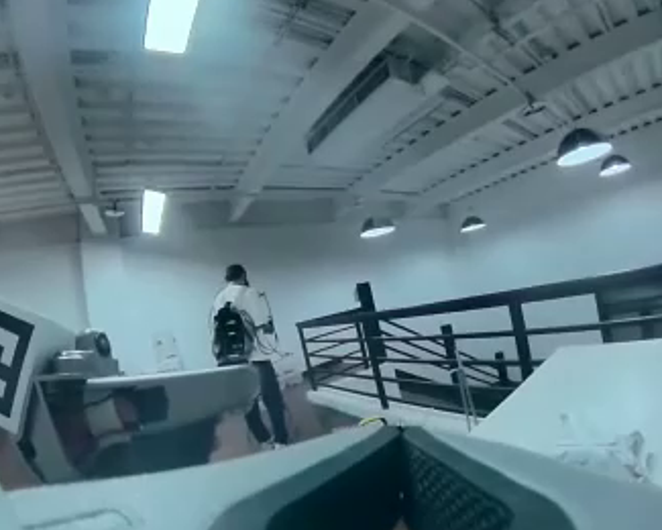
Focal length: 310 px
**Question:** depth from camera for the spot at pixel (170, 349)
**Answer:** Around 4.14 meters.

**Question:** Does the camera see the spot at pixel (618, 376) from a shorter distance than the spot at pixel (447, 35)? Yes or no?
**Answer:** Yes.

**Question:** Need depth of the pack from the camera. Not visible? Then just say "NOT_FOUND".
**Answer:** Around 0.29 meters.

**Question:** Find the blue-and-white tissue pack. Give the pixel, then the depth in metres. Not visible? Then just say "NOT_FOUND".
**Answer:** NOT_FOUND

